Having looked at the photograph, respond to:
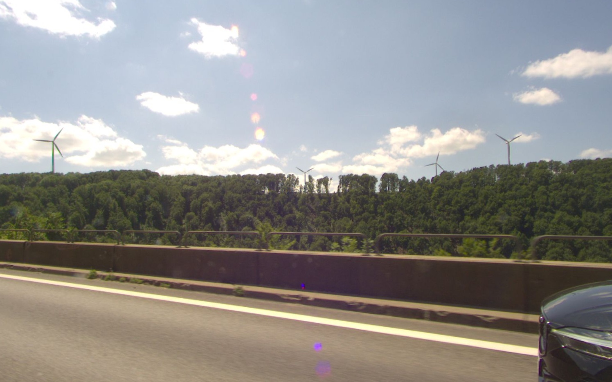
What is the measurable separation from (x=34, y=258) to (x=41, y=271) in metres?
1.85

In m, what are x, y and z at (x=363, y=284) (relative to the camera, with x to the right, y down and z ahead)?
(1.07, 1.67, 7.41)

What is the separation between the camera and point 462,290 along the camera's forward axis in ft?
21.6

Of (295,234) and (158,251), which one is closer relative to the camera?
(295,234)

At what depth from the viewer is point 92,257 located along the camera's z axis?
11.5m

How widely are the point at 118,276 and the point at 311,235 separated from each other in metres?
5.33

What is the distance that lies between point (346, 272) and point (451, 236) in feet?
6.42

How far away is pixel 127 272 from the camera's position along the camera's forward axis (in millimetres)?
10652

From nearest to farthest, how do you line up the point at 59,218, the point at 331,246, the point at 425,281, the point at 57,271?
the point at 425,281 → the point at 57,271 → the point at 331,246 → the point at 59,218

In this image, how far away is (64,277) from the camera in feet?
34.0

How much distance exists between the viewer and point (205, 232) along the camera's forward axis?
962cm

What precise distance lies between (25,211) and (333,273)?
90.2ft

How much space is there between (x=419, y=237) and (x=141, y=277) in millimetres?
6601

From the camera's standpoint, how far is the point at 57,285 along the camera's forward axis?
9.13 m

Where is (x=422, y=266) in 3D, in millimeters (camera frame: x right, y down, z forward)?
(1986, 1240, 6930)

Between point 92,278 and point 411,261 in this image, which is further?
point 92,278

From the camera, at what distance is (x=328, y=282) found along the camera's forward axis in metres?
7.75

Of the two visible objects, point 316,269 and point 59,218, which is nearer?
point 316,269

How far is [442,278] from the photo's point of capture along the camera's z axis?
674 cm

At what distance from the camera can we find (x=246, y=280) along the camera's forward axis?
8.69 meters

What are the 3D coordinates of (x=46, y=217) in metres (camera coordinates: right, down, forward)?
(-19.18, 1.84, 28.50)

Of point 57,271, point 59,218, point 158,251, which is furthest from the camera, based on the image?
point 59,218

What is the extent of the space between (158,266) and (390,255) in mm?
5937
